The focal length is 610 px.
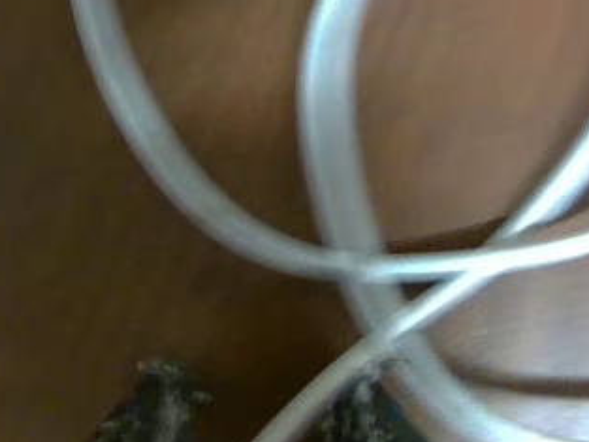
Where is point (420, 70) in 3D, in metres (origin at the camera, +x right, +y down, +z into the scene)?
(0.020, -0.024, 0.100)

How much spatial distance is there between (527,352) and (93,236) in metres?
0.074

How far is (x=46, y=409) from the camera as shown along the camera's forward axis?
0.343ft

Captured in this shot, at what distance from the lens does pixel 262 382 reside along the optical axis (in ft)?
0.334

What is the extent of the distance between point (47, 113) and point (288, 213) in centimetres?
4.6

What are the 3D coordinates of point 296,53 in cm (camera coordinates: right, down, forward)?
(0.0, -2.8, 10.1)

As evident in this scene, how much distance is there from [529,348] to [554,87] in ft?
0.135

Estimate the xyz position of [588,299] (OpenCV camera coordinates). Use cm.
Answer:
(4.5, 1.2, 9.8)

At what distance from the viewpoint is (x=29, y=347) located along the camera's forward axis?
4.12 inches

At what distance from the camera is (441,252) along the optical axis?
0.100 meters

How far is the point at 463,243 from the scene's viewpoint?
0.327 feet

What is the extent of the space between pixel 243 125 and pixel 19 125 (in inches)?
1.59

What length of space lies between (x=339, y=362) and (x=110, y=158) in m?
0.052

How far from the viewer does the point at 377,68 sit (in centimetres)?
10.1

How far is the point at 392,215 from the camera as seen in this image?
100 mm

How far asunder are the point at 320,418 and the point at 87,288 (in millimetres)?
45

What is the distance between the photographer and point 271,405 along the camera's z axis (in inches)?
4.00

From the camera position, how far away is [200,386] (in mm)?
103
